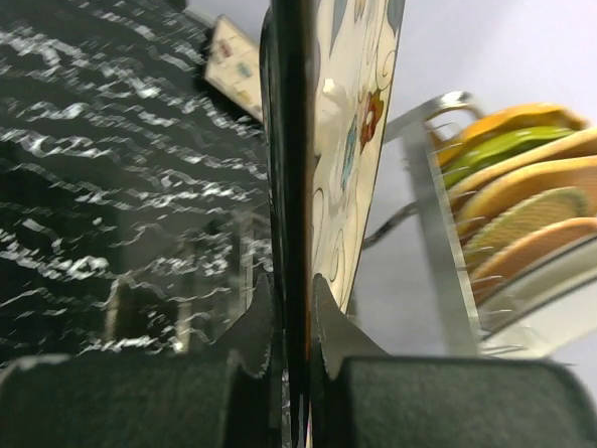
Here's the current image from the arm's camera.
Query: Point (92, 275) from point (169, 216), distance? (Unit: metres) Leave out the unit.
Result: 0.148
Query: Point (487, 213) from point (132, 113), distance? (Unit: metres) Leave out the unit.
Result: 0.516
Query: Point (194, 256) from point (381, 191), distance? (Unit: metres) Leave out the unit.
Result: 0.409
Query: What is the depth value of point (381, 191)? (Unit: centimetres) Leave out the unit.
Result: 81.3
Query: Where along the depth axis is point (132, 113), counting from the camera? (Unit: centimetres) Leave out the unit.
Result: 60.4
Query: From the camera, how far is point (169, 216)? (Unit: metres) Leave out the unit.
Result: 0.586
